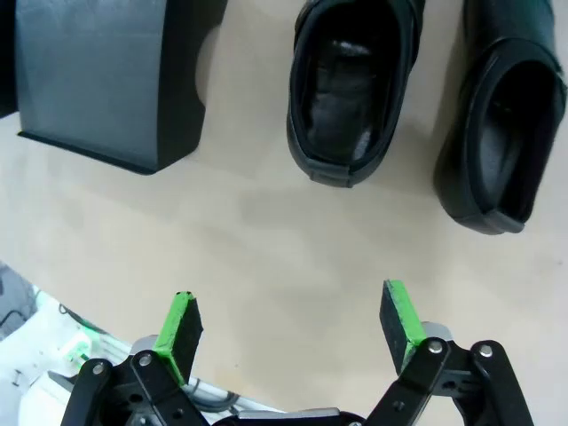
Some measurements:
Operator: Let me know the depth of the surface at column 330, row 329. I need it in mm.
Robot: Approx. 313 mm
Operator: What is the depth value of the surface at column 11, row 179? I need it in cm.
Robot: Approx. 37.0 cm
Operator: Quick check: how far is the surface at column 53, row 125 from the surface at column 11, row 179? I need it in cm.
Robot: Approx. 24.0 cm
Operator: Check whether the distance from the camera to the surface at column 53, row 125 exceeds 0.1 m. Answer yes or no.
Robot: Yes
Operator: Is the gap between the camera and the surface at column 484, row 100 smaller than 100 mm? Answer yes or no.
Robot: No
